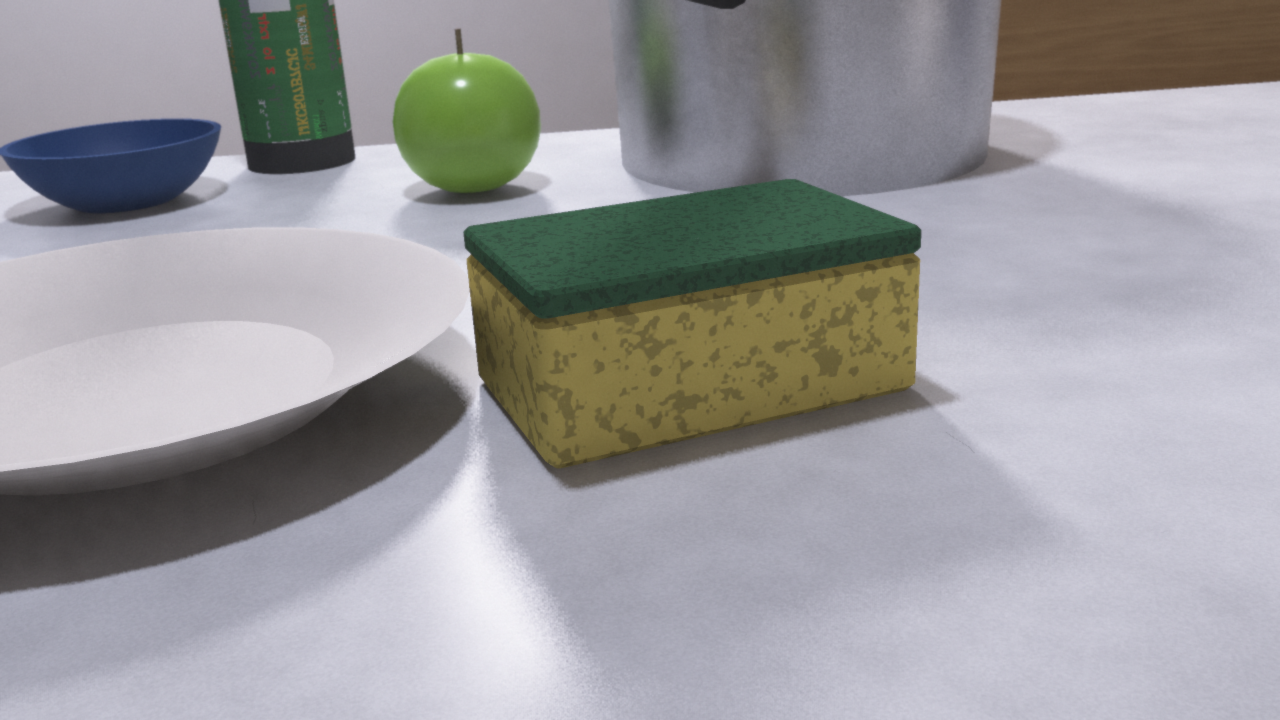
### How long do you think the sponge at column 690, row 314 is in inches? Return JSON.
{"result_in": 4.2}

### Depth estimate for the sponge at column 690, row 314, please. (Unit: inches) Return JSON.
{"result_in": 9.8}

